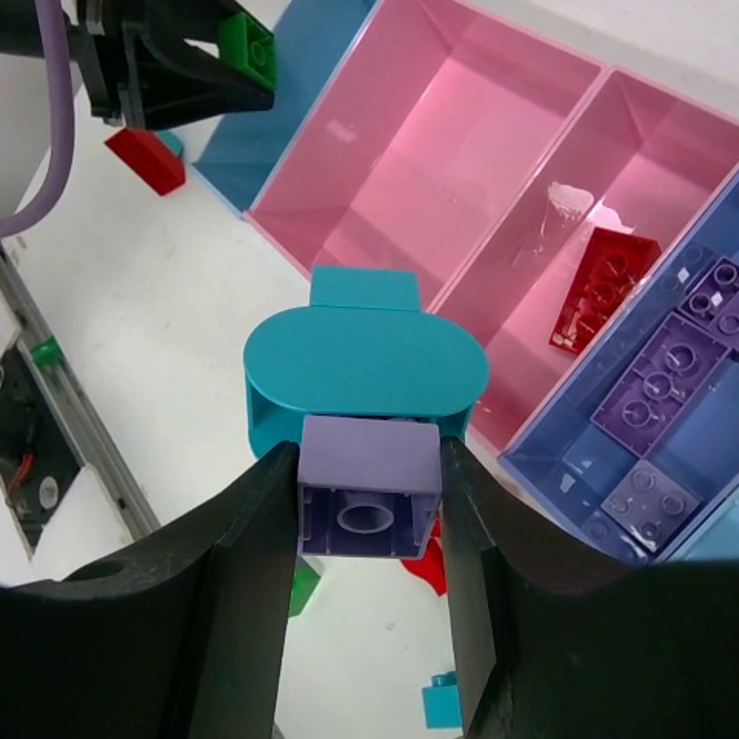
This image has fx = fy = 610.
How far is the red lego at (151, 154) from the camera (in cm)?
53.4
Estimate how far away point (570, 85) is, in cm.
30.9
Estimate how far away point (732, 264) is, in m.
0.271
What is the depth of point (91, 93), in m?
0.318
